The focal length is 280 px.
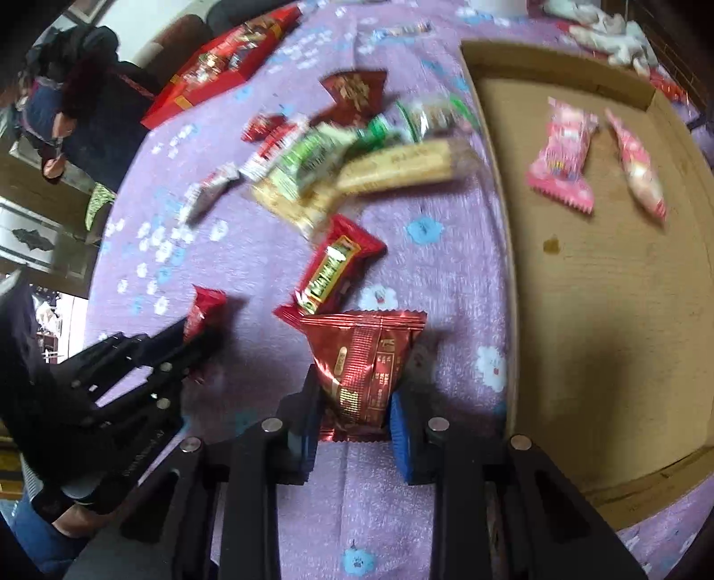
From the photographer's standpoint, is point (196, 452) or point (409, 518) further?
point (409, 518)

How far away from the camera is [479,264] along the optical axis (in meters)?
0.130

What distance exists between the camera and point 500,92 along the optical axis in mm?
142

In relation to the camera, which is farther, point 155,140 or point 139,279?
point 155,140

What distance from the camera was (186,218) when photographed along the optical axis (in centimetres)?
20.0

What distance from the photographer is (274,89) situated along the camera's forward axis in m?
0.227

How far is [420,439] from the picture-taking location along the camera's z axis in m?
0.075

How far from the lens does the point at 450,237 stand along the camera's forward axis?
139 mm

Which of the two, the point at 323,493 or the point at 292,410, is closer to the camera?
the point at 292,410

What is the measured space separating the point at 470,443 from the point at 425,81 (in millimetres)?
237

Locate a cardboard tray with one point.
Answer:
(602, 290)

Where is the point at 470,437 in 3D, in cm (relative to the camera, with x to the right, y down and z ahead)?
(3.5, 4.1, 7.0)

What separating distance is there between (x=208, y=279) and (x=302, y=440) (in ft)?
0.539

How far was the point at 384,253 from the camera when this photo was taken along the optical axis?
5.91 inches

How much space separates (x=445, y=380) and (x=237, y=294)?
0.143m

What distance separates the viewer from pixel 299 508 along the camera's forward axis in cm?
13.2

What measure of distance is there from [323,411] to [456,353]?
0.226ft

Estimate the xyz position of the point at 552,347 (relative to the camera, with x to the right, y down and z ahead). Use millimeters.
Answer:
(97, 24, 109)
